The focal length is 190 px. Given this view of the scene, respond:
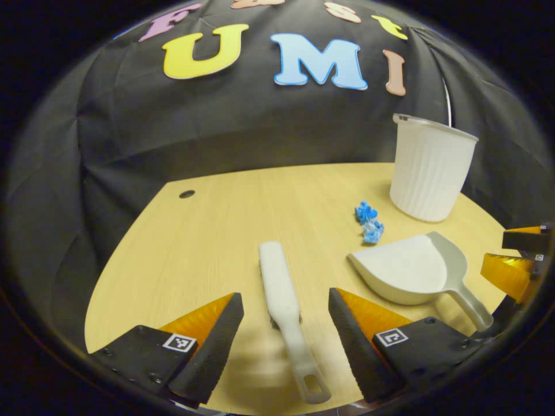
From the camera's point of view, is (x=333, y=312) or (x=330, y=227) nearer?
(x=333, y=312)

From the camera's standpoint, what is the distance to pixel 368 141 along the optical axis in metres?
0.684

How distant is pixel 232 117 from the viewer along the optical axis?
577 millimetres

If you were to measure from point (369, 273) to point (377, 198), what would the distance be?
325 millimetres

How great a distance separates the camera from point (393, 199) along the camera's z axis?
452mm

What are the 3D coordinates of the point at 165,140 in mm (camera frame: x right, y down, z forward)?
(-423, -288, 560)

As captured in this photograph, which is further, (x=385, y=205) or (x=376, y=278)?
(x=385, y=205)

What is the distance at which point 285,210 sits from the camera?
45.2 centimetres

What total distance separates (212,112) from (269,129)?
0.224 m

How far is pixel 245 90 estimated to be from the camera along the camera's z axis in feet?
1.726

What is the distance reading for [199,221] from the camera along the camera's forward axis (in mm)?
422

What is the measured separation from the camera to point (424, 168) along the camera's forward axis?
1.027 feet

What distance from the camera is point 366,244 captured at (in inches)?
13.17

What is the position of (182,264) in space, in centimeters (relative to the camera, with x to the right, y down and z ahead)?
(-18.1, 12.0, 30.3)

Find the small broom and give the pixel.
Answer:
(284, 300)

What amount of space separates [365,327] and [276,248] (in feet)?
0.649

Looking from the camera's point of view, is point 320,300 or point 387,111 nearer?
point 320,300

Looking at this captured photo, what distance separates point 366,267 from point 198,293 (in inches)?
10.72
